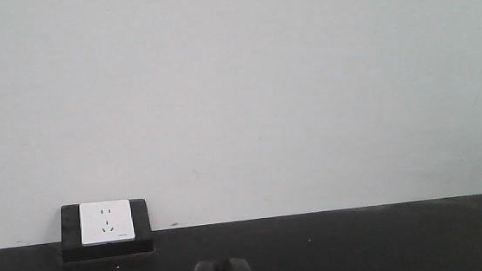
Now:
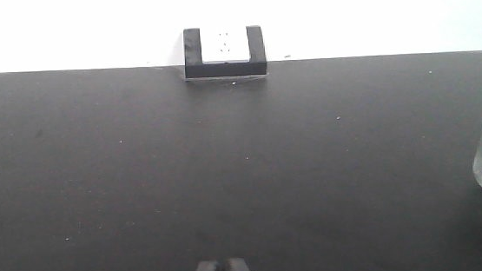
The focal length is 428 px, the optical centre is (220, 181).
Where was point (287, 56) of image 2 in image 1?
[175, 224]
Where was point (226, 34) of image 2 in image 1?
[108, 211]
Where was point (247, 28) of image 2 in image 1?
[131, 202]
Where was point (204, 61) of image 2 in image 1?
[84, 243]
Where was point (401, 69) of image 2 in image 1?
[283, 236]
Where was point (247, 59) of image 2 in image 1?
[132, 237]
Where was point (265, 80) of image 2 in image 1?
[152, 258]
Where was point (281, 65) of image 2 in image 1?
[168, 235]
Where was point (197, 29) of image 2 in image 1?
[77, 206]
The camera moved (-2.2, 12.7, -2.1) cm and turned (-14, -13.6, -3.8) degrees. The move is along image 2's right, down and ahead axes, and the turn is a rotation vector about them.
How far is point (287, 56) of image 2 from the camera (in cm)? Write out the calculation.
Match in image 1: (175, 224)
Lens distortion: small
Corrected for the turn = (175, 224) rotated by (14, 13.6, 3.8) degrees = (278, 119)
Disparity in y = 119 - 56 = 63 px
Pixels from centre = 119 - 181 = -62 px
Depth = (focal length × move down - pixels from centre × move ahead) / disparity = (428 × 12.7 - (-62) × (-2.1)) / 63 = (5435.6 - 130.2) / 63 = 5305.4 / 63 = 84.2 cm
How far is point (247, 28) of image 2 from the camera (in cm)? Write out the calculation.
Match in image 1: (131, 202)
Lens distortion: small
Corrected for the turn = (131, 202) rotated by (14, 13.6, 3.8) degrees = (236, 94)
Disparity in y = 94 - 28 = 66 px
Pixels from centre = 94 - 181 = -87 px
Depth = (focal length × move down - pixels from centre × move ahead) / disparity = (428 × 12.7 - (-87) × (-2.1)) / 66 = (5435.6 - 182.7) / 66 = 5252.9 / 66 = 79.6 cm
